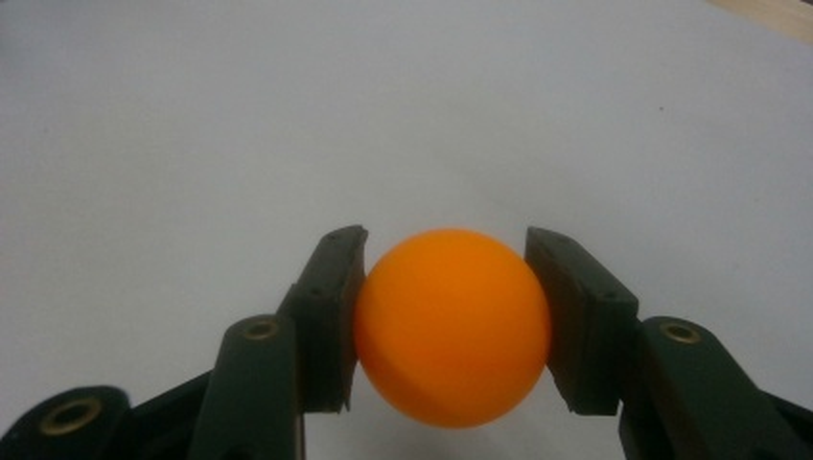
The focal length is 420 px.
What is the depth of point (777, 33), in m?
0.255
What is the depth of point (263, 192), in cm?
19.2
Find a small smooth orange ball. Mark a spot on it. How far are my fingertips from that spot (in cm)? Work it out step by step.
Where the fingertips would meet: pixel (438, 254), depth ~ 11.2 cm
Small smooth orange ball: pixel (453, 321), depth ~ 7.1 cm
Ahead = object depth - fingertip depth = 7.1 - 11.2 = -4.1 cm
Right of the fingertips ~ -0.1 cm
Down from the fingertips ~ 0.9 cm
Total distance = sqrt(ahead**2 + right**2 + down**2) = sqrt((-4.1)**2 + (-0.1)**2 + 0.9**2) = 4.2 cm
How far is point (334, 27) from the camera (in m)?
0.259
